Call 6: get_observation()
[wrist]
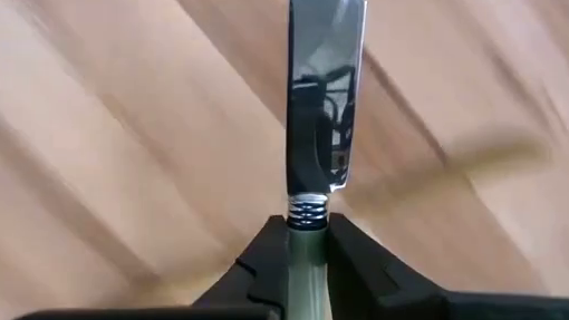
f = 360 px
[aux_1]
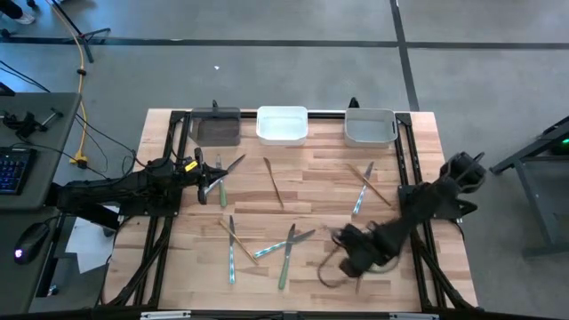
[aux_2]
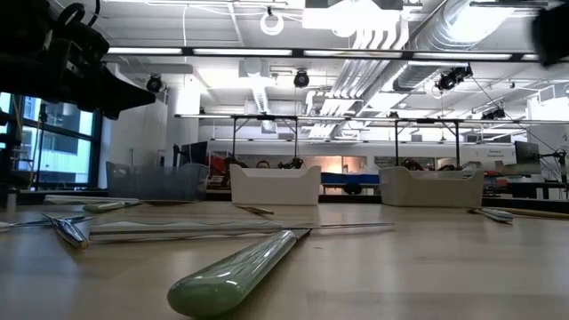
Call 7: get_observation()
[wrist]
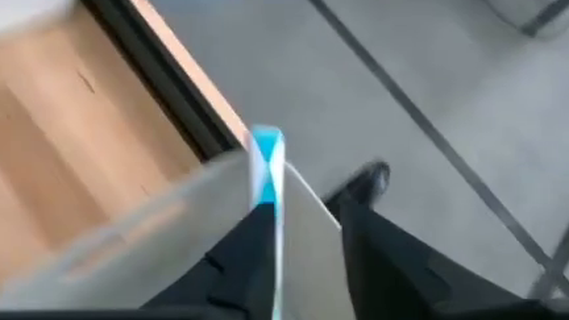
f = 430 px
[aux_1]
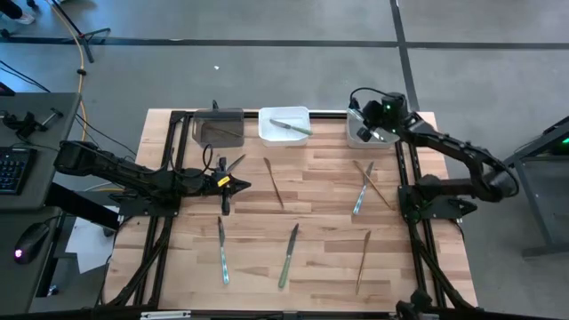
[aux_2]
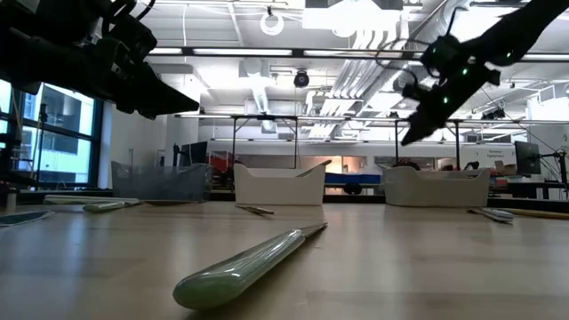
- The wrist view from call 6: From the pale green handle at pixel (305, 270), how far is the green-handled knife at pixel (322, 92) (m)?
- About 0.046 m.
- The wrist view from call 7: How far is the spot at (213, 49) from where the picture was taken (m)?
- About 1.515 m.
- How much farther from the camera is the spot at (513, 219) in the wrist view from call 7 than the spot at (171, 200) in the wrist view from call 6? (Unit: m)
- 1.564 m.
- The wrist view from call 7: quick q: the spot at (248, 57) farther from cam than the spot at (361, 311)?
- Yes.
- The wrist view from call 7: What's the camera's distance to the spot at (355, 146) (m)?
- About 1.563 m.
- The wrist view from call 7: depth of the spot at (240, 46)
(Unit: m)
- About 1.567 m.
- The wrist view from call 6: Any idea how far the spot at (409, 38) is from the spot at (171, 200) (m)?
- About 0.122 m.
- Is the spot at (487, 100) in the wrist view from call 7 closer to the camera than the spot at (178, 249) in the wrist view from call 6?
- No.
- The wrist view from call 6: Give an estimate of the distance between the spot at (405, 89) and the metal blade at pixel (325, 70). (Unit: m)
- About 0.075 m.
